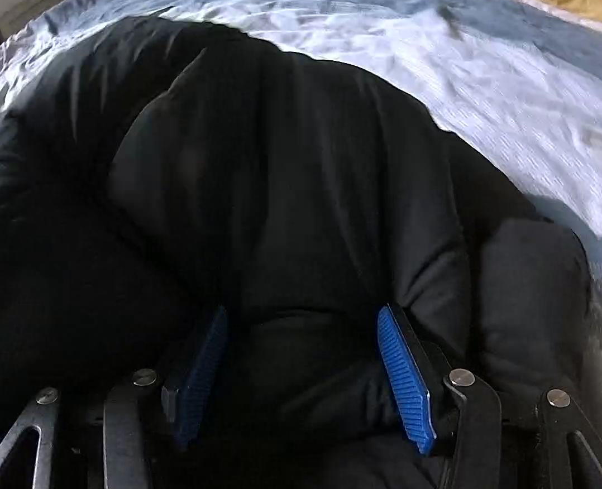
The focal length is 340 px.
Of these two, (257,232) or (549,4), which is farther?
(549,4)

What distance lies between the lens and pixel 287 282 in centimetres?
11.4

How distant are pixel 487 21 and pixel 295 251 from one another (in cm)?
51.0

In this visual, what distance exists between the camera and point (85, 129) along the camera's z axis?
0.11 meters

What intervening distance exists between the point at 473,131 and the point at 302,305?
0.716 feet

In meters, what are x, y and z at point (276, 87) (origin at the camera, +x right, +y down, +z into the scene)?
(-0.010, -0.062, 0.125)

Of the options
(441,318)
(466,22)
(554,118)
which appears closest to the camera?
(441,318)

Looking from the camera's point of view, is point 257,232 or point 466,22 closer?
point 257,232

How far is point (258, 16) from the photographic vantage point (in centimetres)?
40.7

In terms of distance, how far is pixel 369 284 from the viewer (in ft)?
0.38

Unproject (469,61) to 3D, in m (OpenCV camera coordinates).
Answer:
(0.188, -0.201, 0.305)

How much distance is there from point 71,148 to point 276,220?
87mm

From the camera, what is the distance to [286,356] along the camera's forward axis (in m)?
0.11

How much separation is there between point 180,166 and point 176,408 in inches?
3.02

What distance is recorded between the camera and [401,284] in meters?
0.12

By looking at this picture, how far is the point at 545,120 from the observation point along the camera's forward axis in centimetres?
24.5

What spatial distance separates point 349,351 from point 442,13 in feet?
1.64

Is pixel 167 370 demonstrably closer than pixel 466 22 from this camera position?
Yes

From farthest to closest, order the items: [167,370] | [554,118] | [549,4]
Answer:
1. [549,4]
2. [554,118]
3. [167,370]

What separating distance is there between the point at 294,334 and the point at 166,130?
3.27 inches

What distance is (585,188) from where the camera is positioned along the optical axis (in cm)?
19.9

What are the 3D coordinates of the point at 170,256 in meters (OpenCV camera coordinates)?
(-0.044, 0.004, 0.110)

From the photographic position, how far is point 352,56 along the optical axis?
0.32m
